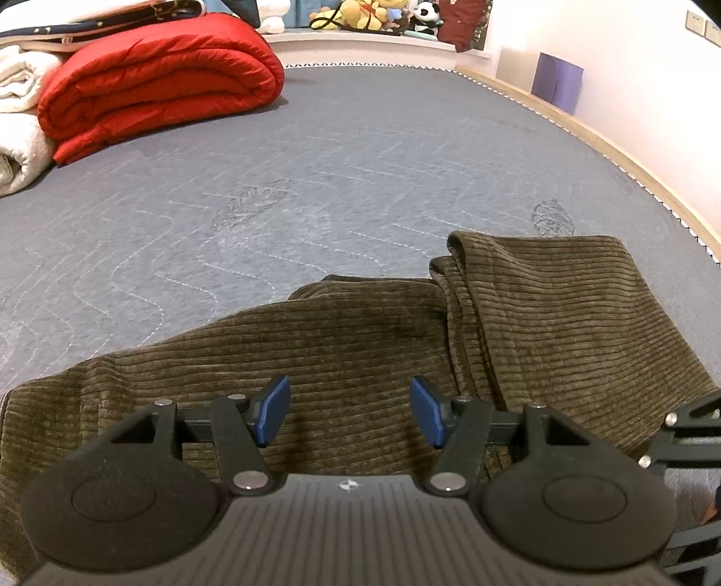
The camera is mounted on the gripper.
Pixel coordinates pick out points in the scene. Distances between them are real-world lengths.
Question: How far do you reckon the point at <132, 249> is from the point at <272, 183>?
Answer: 8 inches

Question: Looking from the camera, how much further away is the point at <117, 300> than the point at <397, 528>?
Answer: 9 inches

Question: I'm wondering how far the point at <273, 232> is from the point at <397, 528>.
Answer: 13 inches

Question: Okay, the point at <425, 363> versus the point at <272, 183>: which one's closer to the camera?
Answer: The point at <425, 363>

